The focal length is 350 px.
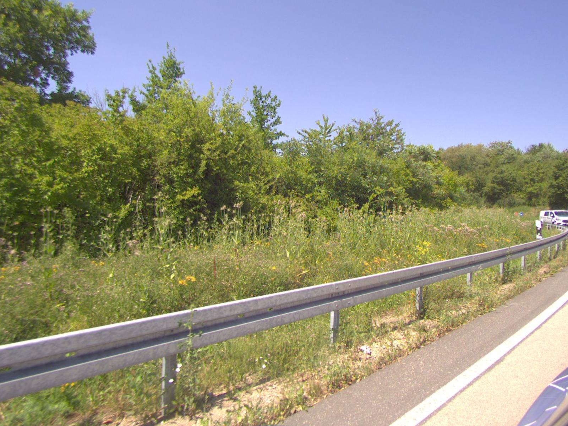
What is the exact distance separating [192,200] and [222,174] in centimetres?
137

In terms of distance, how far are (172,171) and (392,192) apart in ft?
40.6

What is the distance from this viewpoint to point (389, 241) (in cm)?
1083

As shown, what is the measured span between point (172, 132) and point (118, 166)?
1.96 meters

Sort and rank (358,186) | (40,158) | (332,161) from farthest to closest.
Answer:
(358,186)
(332,161)
(40,158)

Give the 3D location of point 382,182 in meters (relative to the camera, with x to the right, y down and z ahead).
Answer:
(4.97, -1.50, 17.84)

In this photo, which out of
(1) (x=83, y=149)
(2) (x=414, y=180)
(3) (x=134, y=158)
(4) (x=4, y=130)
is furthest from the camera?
(2) (x=414, y=180)

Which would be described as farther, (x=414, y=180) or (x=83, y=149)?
(x=414, y=180)

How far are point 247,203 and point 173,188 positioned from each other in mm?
2835

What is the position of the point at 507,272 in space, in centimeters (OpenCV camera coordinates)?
(502, 129, 802)

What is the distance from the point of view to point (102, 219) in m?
11.5

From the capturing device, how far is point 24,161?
378 inches

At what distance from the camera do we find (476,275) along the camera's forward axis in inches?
331

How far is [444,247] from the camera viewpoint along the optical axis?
1073cm

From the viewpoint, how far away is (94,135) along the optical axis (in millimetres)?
11335

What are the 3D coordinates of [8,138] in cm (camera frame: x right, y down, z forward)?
(-701, -182, 880)

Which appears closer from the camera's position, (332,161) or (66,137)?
(66,137)

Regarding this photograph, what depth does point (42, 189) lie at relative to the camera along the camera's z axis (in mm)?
8856

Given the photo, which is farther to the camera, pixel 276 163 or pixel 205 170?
pixel 276 163

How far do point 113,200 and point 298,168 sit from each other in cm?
882

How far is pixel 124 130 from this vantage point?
35.5ft

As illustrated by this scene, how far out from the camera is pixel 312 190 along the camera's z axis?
17332mm

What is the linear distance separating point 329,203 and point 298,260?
1026 centimetres
